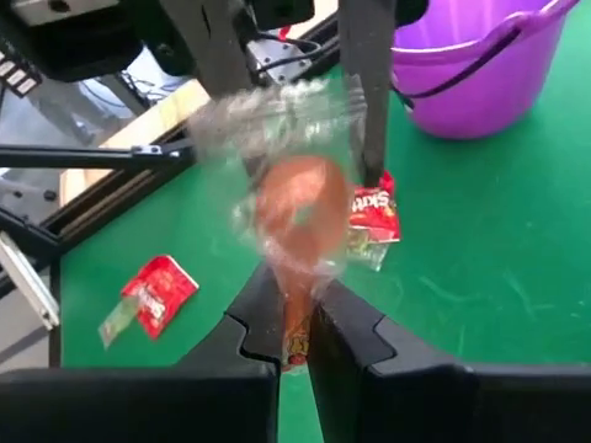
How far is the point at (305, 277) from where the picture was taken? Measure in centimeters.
About 9.0 centimeters.
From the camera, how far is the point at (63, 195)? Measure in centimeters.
The depth is 63.2 centimeters.
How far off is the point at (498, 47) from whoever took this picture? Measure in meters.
Its depth is about 0.253 meters.
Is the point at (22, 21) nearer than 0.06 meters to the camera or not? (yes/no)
no
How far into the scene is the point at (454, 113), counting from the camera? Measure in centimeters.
The camera is 33.7 centimeters from the point at (454, 113).
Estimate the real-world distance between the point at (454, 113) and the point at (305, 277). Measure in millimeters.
Best guess: 295 millimeters.
